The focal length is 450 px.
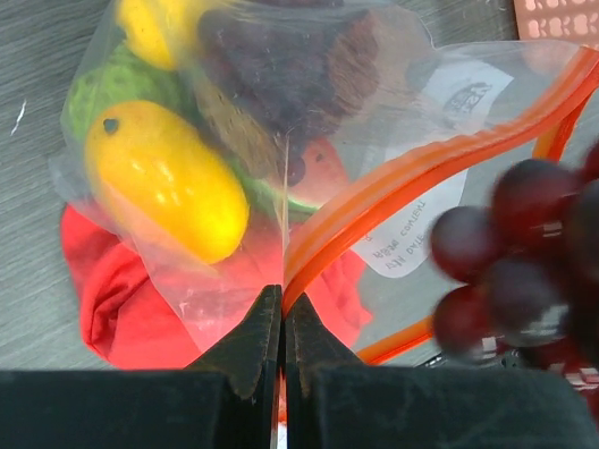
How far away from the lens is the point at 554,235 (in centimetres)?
11.0

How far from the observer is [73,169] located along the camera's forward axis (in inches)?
12.08

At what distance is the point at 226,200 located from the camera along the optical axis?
0.759ft

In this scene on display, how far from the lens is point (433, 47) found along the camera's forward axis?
0.377 meters

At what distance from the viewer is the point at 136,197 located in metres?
0.219

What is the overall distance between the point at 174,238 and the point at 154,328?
0.087m

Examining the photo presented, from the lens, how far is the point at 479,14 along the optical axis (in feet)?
1.285

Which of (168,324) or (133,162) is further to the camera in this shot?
(168,324)

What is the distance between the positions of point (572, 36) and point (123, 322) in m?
0.393

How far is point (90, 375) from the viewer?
0.033m

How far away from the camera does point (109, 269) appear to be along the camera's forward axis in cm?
29.7

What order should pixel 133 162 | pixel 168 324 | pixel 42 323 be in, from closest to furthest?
pixel 133 162
pixel 168 324
pixel 42 323

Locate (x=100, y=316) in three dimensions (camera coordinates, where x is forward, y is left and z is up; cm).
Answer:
(29.9, 13.7, -6.4)

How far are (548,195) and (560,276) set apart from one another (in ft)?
0.070

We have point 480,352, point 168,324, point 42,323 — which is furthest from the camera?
point 42,323

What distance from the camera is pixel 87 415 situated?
31 millimetres

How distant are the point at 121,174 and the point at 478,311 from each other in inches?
6.82

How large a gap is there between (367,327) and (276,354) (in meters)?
0.367

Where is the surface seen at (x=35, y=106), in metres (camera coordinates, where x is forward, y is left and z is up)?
(0.289, 0.174, 0.078)

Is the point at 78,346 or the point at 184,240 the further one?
the point at 78,346

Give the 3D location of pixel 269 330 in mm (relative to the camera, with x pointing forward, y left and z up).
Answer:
(102, 7, -25)

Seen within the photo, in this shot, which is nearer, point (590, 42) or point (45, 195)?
point (45, 195)

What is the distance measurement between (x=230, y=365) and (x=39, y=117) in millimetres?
281
